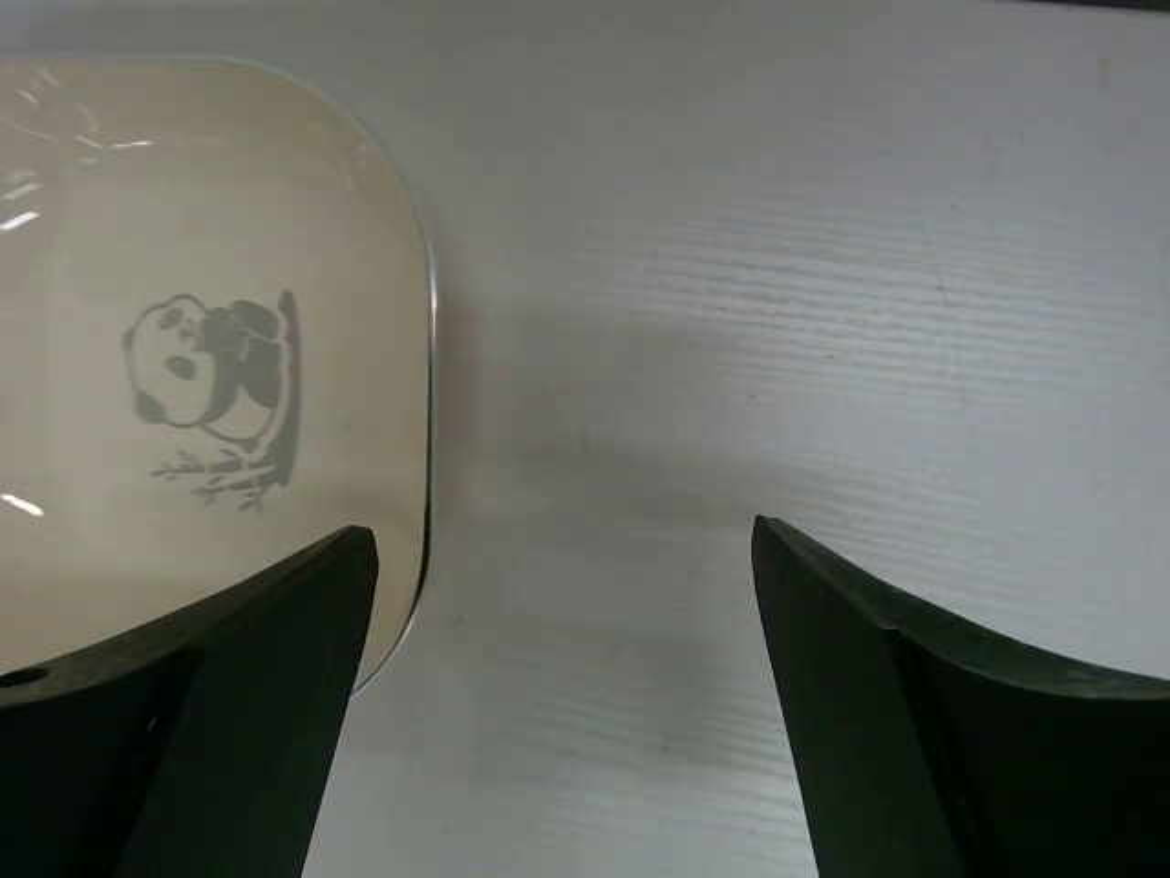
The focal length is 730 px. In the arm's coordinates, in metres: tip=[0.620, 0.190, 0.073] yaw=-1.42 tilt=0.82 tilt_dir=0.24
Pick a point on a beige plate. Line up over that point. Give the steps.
Beige plate: at (216, 302)
Spot straight below the gripper: (581, 514)
Offset right in the image ≈ -0.092 m
Offset up in the image ≈ 0.054 m
Image right, in the arm's axes = (cos(yaw), sin(yaw)) = (cos(-1.42), sin(-1.42)) = (0.150, -0.989)
Image up, in the arm's axes = (-sin(yaw), cos(yaw)) = (0.989, 0.150)
Move = offset right · image right + offset up · image up = -0.092 · (0.150, -0.989) + 0.054 · (0.989, 0.150) = (0.040, 0.099) m
New position = tip + move = (0.620, 0.190) + (0.040, 0.099) = (0.660, 0.289) m
Length of the move = √(0.040² + 0.099²) = 0.107 m
Lined up before the move (within 0.02 m)? 0.107 ≥ 0.02, so no
